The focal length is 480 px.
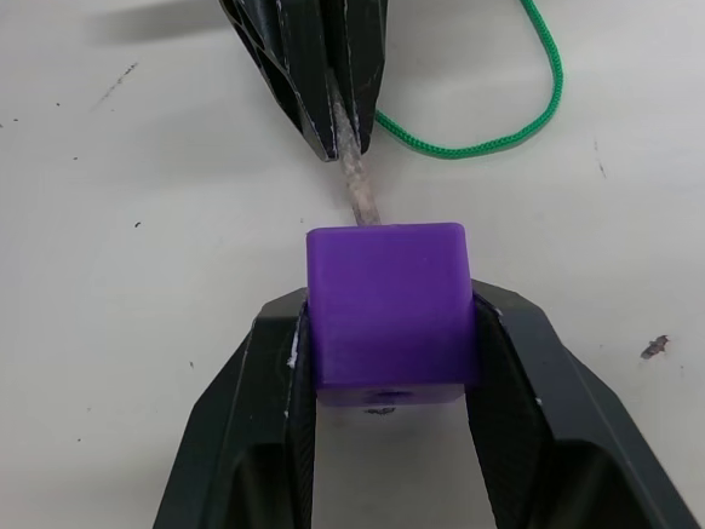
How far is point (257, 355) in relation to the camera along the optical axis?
0.225 feet

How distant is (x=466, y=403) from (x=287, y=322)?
0.036 metres

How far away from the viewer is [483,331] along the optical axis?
3.05 inches

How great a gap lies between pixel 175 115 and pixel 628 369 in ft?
0.409

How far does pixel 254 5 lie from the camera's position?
0.088 m

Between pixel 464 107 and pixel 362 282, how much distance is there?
0.066 meters

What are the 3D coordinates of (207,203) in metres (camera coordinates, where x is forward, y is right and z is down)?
(0.116, -0.036, -0.015)

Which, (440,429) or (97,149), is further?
(97,149)

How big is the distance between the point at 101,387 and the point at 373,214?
0.070m

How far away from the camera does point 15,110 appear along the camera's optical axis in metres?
0.130

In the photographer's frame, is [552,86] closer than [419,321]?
No

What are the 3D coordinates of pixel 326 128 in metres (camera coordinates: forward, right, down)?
(0.095, -0.005, -0.027)

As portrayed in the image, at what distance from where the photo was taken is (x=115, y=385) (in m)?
0.100

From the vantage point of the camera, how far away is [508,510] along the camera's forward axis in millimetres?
67

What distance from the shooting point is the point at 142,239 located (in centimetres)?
11.3

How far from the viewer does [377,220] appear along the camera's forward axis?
0.335 ft

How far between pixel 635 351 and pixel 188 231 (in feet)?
0.337

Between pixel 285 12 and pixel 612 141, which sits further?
pixel 612 141

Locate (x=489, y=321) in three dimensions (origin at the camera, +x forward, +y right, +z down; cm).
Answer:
(7.5, 2.2, 0.9)

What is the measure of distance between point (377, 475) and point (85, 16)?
15.4 cm

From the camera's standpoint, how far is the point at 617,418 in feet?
0.201
